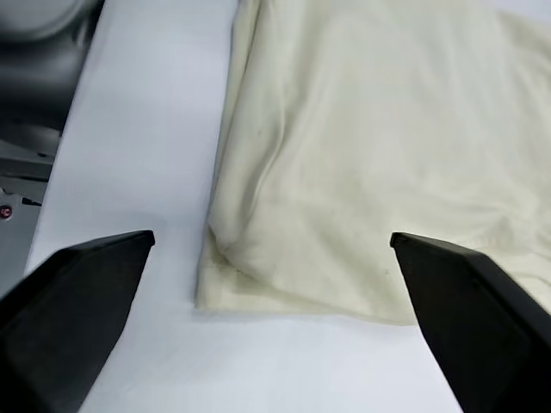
- Say the depth of point column 100, row 192.
- 11.9 centimeters.
- Which is the more distant of point column 65, row 321 and point column 162, row 215?
- Point column 162, row 215.
- how far away is point column 142, row 135 from the camera in this shot
- 12.6 centimeters.
- Depth of point column 244, row 169 from the viewer?
- 12.9 centimeters.
